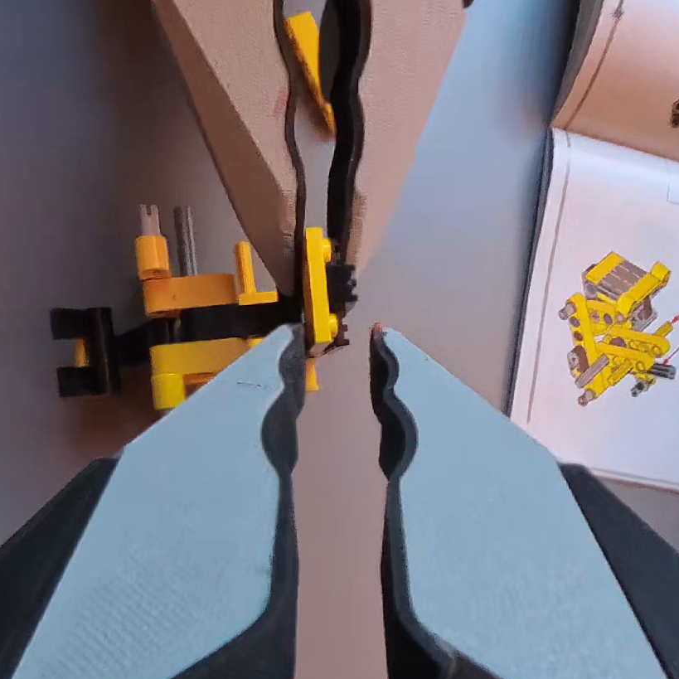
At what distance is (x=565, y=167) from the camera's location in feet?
0.784

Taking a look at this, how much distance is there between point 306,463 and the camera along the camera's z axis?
0.212 meters

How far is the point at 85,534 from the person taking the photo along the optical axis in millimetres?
81

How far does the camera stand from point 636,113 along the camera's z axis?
24.1cm

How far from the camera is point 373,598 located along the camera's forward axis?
0.683ft

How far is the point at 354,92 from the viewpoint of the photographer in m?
0.141

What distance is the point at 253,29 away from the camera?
0.438ft

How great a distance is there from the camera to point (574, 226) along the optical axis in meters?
0.239
